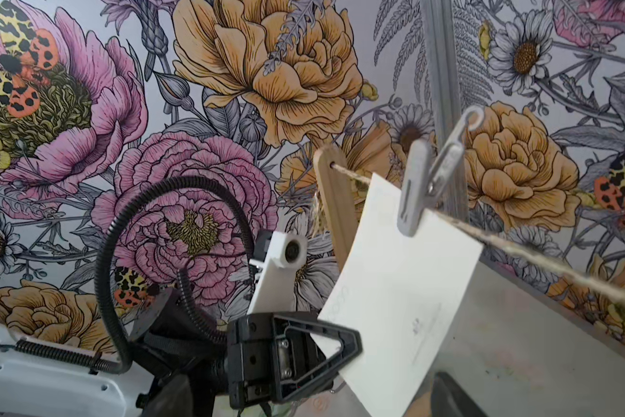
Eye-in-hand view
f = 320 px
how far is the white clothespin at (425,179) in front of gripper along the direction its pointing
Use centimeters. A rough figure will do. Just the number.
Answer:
11
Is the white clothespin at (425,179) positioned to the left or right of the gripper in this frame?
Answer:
right
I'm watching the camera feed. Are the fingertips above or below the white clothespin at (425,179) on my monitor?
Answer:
below
